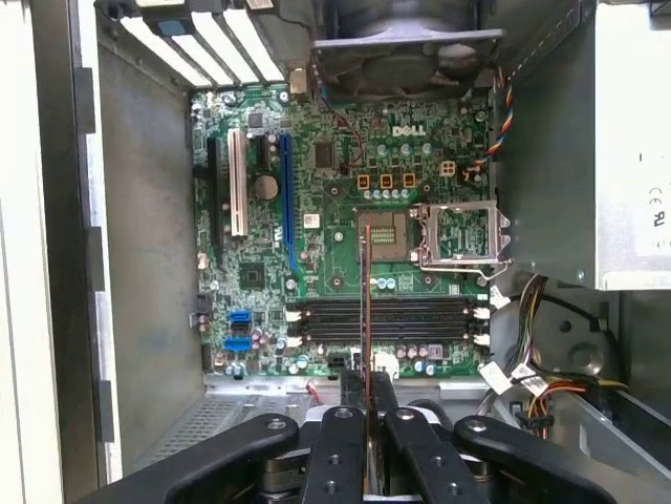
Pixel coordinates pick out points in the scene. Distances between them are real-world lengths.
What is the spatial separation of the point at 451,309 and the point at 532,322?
0.218ft

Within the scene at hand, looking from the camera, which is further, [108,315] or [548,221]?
[548,221]

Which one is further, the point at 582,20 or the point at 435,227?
the point at 435,227

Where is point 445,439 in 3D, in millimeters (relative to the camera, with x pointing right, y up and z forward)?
(29, -49, 110)

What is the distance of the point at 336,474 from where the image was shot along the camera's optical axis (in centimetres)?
8.5

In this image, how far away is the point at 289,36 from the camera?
0.835 feet

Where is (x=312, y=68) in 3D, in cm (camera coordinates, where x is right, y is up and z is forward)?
(-1.7, 14.0, 30.8)

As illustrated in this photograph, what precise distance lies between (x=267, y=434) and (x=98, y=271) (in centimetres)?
14.6

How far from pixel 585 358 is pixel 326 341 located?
0.711 ft

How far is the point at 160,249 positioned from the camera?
0.30m

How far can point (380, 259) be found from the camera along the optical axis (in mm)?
338

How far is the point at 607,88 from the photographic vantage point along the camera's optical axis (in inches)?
7.35

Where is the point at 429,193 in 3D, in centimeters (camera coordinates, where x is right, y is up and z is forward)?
(7.5, 5.0, 33.4)

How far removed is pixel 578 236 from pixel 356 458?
0.17 m

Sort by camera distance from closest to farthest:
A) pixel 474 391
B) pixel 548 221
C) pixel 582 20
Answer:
pixel 582 20
pixel 548 221
pixel 474 391

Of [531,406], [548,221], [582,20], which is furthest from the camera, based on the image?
[531,406]

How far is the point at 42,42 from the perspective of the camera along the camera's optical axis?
0.631 feet

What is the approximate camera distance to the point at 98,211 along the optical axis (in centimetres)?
20.2

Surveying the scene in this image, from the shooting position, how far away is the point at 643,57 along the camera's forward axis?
0.605ft

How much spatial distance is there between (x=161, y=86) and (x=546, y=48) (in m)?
0.26

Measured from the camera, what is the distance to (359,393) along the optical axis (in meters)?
0.15

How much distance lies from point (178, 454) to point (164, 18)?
0.21 metres

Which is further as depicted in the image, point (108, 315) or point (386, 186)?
point (386, 186)
